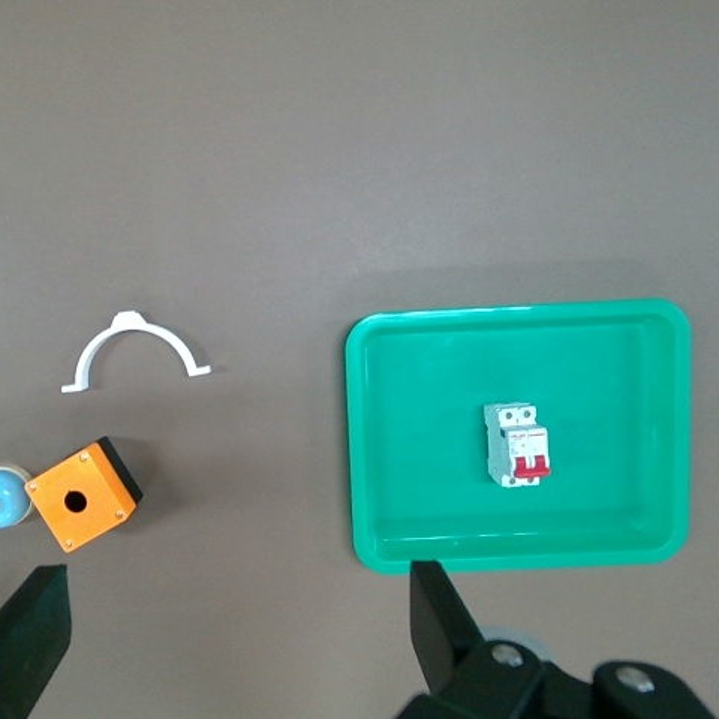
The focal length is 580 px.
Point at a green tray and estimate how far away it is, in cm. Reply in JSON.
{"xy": [601, 367], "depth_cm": 58.2}
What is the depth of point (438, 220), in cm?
57.3
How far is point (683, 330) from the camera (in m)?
0.55
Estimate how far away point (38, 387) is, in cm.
60.1
